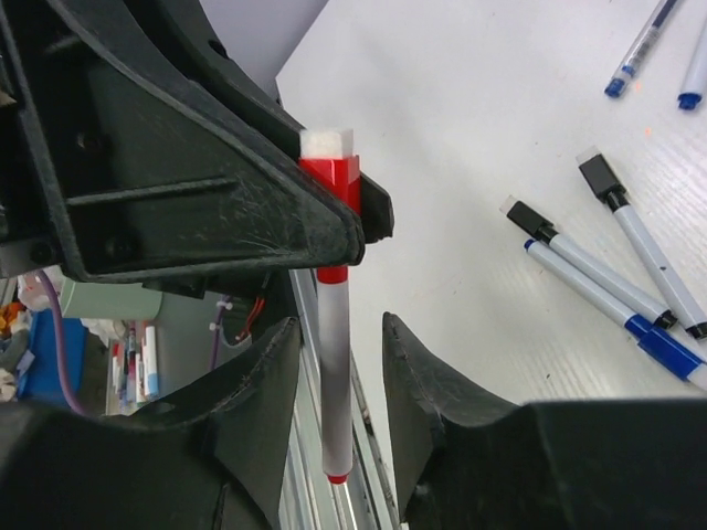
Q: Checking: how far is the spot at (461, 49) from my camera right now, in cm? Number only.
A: 34.2
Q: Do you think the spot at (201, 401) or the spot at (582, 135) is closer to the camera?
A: spot at (201, 401)
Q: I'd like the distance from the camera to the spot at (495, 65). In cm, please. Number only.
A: 31.2
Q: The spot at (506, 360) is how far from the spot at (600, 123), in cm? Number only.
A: 14.6
